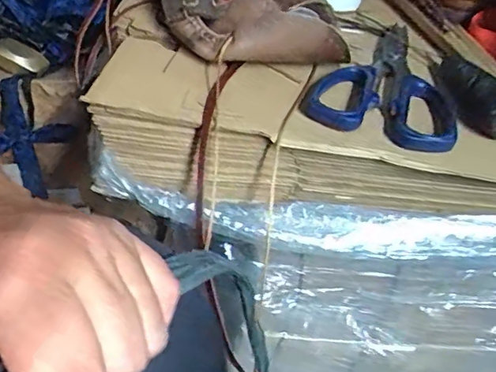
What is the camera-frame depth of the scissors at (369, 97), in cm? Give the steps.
Opposite edges: (376, 43), (453, 147)
True size across the view ≈ 9.1 cm
Size in pixels = √((453 − 376)² + (147 − 43)²) = 129 px
Focal length ≈ 500 px
Depth = focal length × true size ÷ size in pixels = 500 × 9.1 ÷ 129 = 35.3 cm
